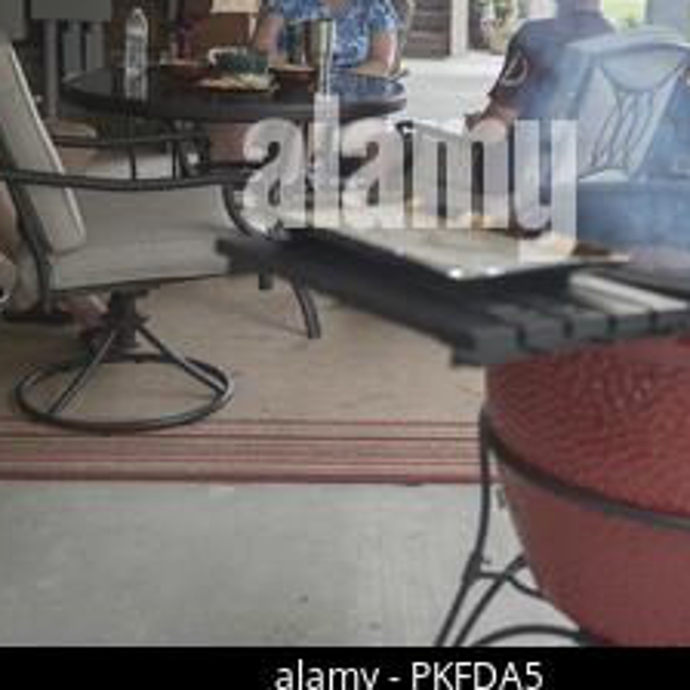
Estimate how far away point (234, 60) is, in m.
3.75
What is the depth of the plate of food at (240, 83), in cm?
357.7
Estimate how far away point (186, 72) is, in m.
3.83
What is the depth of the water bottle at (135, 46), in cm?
392.0
